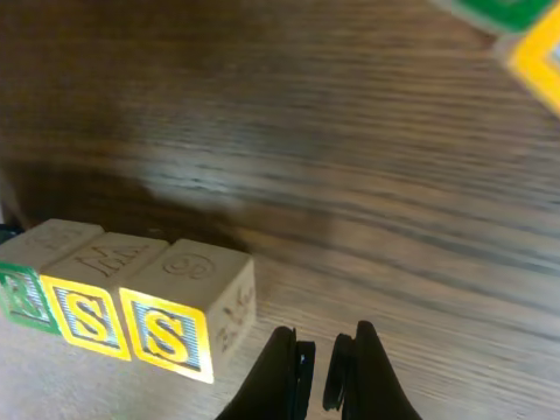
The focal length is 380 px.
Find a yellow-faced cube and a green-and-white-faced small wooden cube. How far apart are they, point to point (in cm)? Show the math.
Yellow-faced cube: pixel (189, 296), depth ≈ 11.0 cm
Green-and-white-faced small wooden cube: pixel (13, 263), depth ≈ 12.5 cm
Gap in the image plane ≈ 6.4 cm
Depth gap = 12.5 - 11.0 = 1.5 cm
Total distance = sqrt(gap in the image plane^2 + depth gap^2) = sqrt(6.4^2 + 1.5^2) = 6.6 cm
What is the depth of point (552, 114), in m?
0.083
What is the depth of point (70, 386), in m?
0.223
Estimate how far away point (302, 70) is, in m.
0.098
